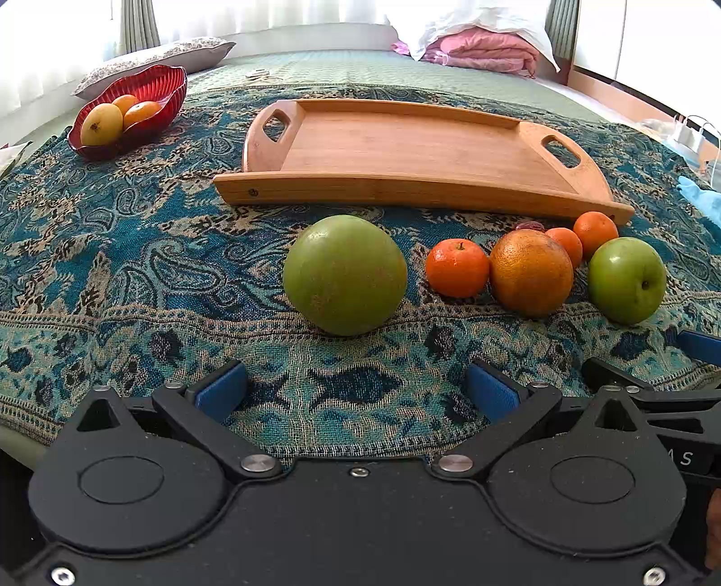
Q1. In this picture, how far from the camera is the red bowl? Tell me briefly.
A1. Somewhere near 436mm.

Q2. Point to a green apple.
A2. (345, 275)

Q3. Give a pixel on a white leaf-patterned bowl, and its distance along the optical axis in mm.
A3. This image doesn't seem to have a white leaf-patterned bowl in it.

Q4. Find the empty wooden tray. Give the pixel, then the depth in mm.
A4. (406, 149), 320mm

